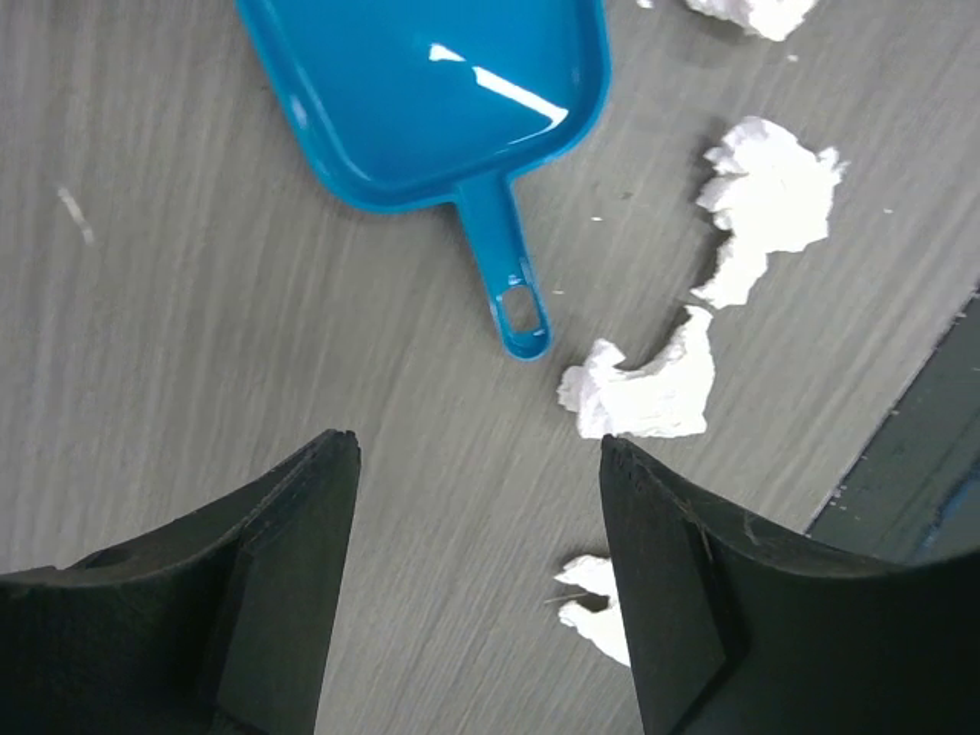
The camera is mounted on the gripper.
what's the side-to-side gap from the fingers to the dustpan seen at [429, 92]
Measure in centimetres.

That's 1.9 cm to the left.

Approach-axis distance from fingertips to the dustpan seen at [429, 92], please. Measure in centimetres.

The dustpan seen at [429, 92] is 14.7 cm ahead.

